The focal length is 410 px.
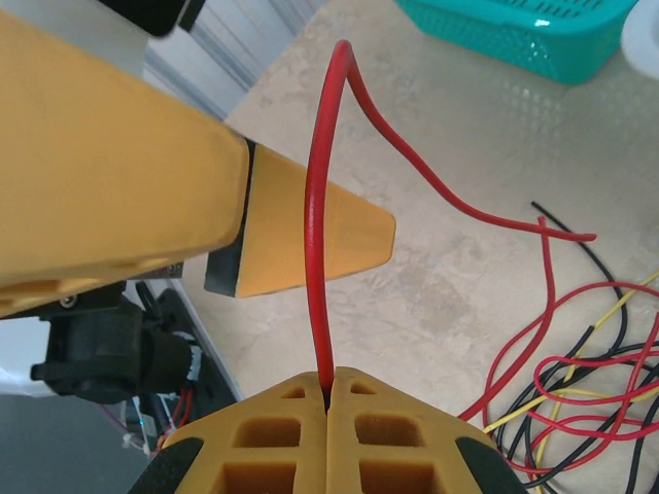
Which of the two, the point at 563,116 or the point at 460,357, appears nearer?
the point at 460,357

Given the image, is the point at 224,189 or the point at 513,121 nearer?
the point at 224,189

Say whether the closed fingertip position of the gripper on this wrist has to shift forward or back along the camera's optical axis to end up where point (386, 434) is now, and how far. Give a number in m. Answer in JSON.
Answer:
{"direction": "back", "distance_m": 0.020}

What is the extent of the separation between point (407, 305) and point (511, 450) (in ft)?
0.424

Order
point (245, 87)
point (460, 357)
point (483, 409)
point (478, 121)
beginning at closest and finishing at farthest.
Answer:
point (483, 409), point (460, 357), point (478, 121), point (245, 87)

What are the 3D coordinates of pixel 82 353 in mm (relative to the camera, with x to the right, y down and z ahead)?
(-197, 88, 324)

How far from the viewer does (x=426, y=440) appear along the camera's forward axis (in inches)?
2.52

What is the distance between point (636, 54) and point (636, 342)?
0.177 m

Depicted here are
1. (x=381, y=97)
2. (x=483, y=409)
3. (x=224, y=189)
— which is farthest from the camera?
(x=381, y=97)

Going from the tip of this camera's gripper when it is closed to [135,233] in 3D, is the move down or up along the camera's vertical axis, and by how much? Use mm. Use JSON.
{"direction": "up", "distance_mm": 35}

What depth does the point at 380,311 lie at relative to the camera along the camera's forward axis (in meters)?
0.361

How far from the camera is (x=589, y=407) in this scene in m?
0.264

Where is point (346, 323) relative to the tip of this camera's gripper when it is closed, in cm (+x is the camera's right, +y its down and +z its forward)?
(1.7, 3.9, 27.9)

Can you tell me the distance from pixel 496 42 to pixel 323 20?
0.287 metres

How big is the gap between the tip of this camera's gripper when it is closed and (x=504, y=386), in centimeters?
24.5

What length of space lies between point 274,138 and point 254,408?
1.551ft

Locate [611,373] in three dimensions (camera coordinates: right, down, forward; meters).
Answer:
(0.187, 0.085, 0.265)

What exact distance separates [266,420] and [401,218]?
0.326 meters

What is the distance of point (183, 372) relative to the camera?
0.414 metres

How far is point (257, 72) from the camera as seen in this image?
641 mm

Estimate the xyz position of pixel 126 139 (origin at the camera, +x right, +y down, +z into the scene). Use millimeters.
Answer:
(-23, -12, 46)

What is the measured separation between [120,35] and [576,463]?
0.325 m

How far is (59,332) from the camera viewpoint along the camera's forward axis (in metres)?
0.326

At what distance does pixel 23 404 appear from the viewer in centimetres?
57.1

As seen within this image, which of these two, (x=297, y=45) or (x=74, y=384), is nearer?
(x=74, y=384)

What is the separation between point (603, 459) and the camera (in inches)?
9.92

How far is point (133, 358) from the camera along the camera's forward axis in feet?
1.143
